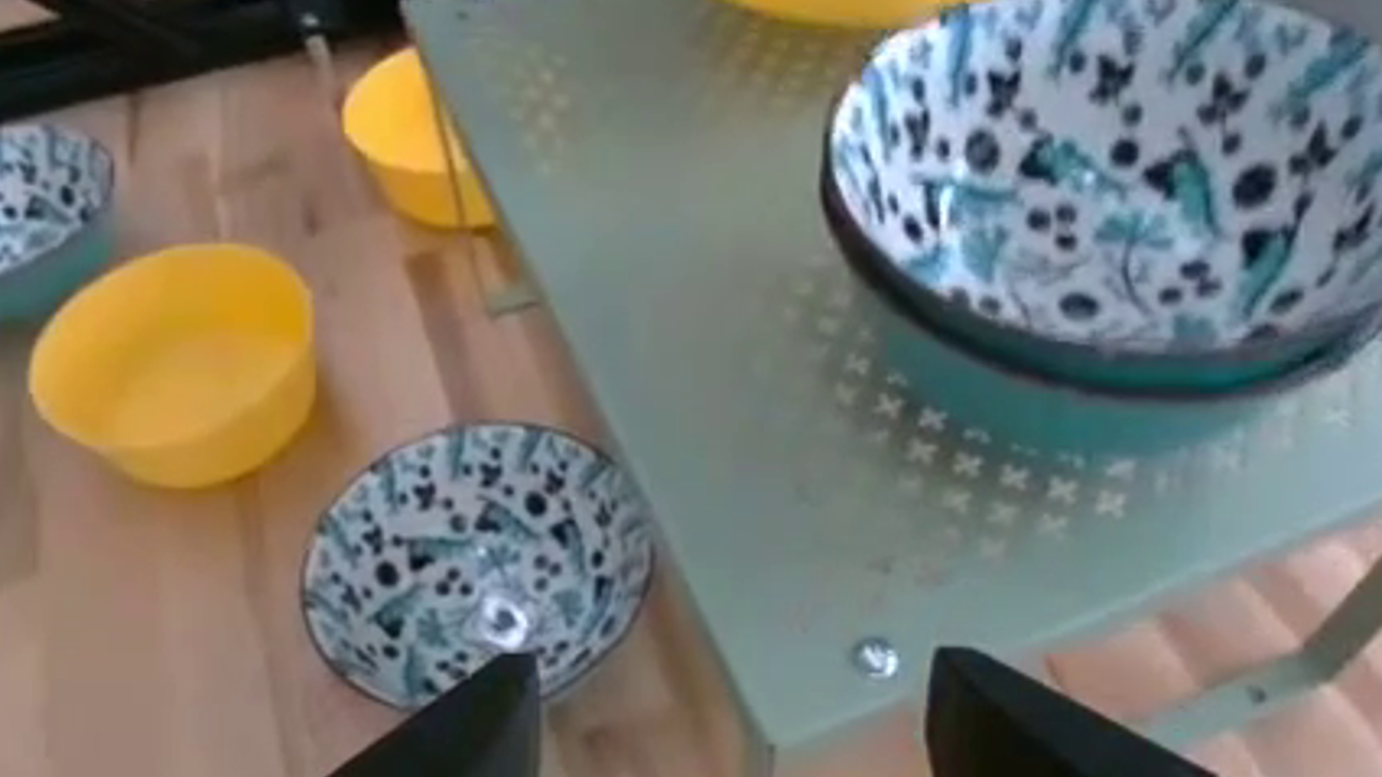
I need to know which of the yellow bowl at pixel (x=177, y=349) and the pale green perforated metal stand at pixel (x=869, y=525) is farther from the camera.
The yellow bowl
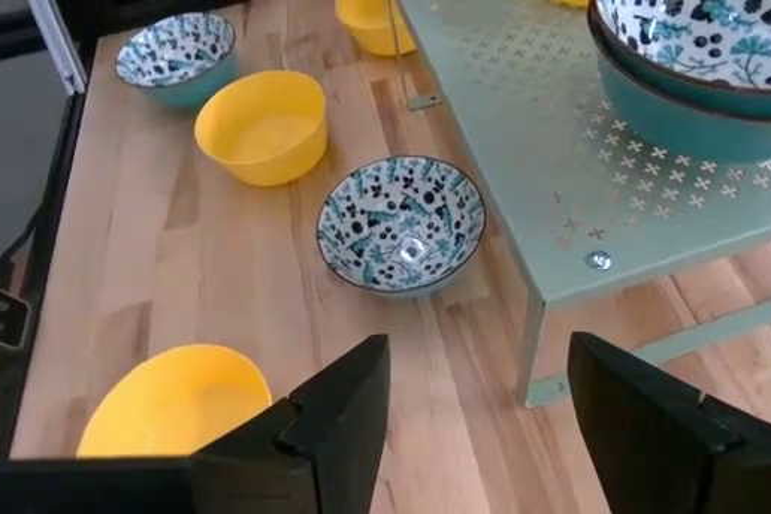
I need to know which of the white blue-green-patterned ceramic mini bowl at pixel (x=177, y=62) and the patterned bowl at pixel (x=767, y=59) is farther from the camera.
The white blue-green-patterned ceramic mini bowl
